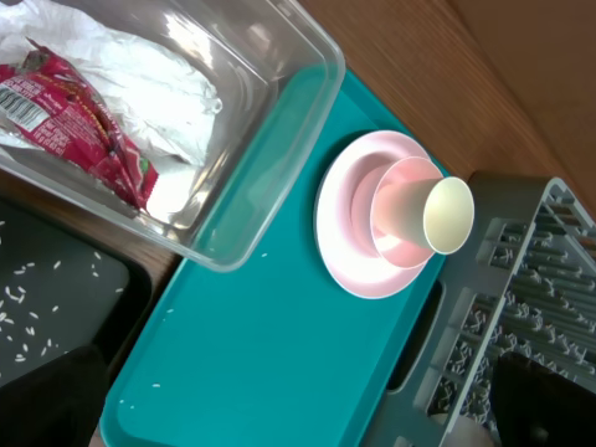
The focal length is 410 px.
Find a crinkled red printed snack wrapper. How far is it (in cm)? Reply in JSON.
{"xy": [44, 98], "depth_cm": 24.3}
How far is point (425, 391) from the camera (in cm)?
46.9
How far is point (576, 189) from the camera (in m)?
0.713
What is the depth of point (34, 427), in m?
0.070
